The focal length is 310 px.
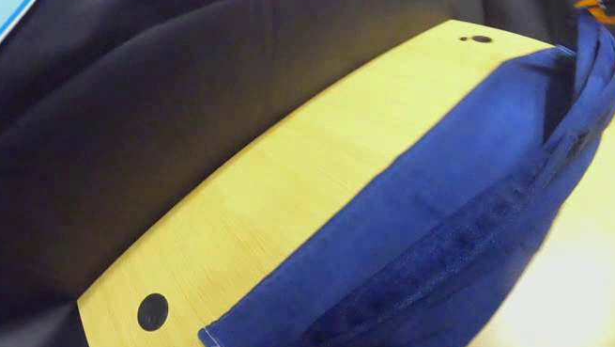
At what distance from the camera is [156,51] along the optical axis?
25.0cm

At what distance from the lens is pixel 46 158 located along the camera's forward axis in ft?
0.70

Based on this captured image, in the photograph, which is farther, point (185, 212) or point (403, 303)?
point (185, 212)

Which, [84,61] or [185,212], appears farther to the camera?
[185,212]

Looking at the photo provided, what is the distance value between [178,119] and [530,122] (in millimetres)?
469

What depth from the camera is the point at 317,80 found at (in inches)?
18.75

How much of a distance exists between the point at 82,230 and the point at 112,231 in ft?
0.16

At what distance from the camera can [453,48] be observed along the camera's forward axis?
0.57 metres

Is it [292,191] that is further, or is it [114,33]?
[292,191]

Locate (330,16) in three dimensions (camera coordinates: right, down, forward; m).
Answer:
(0.036, -0.270, 0.394)

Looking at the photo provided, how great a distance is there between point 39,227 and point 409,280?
399mm

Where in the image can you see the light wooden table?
(576, 322)

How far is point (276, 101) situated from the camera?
0.44m

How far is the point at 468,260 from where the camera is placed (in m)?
0.23

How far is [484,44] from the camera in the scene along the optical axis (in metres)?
0.56

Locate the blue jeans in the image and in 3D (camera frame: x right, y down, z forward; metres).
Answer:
(445, 199), at (0.148, 0.027, 0.298)

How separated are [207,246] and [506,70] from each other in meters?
0.61

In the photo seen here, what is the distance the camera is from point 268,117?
448mm

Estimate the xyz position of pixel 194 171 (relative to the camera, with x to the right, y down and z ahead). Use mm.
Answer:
(-157, -7, 402)
